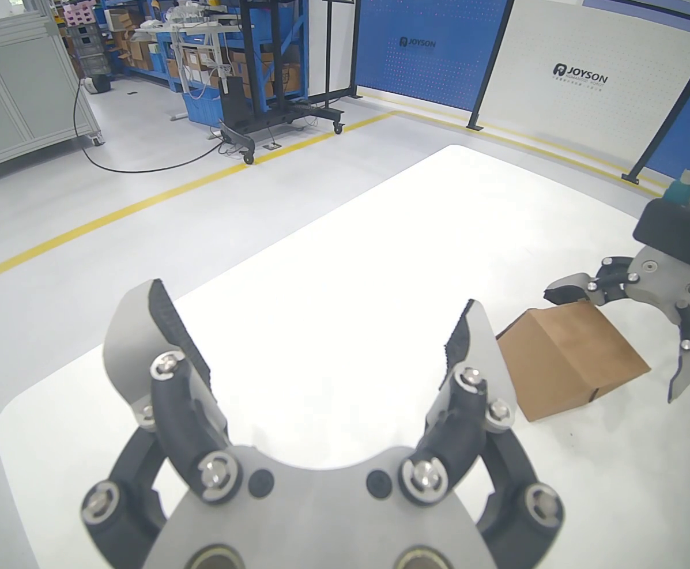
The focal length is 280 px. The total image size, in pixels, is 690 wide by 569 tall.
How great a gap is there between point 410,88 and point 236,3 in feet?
6.396

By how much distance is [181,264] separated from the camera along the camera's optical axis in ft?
4.019

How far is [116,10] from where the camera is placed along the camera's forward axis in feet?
9.372

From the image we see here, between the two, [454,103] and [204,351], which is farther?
[454,103]

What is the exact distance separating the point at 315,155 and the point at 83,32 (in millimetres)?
3392

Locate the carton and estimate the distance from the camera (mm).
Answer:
(570, 361), 228 mm

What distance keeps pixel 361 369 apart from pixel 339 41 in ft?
12.458

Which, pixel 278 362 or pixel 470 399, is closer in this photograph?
pixel 470 399

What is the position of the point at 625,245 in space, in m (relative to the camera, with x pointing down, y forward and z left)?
(-0.075, 0.526, -0.534)

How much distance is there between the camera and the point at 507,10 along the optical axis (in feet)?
7.169

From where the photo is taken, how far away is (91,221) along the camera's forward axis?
1.397m

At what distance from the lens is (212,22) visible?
1.749 metres

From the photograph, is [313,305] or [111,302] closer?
[313,305]

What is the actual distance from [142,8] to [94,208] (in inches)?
131.17

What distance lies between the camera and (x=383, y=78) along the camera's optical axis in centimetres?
315.3

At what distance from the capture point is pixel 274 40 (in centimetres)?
196.6

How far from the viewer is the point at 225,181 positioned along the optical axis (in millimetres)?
1783

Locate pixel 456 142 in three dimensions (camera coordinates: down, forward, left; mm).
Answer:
(-1292, 2552, -1010)
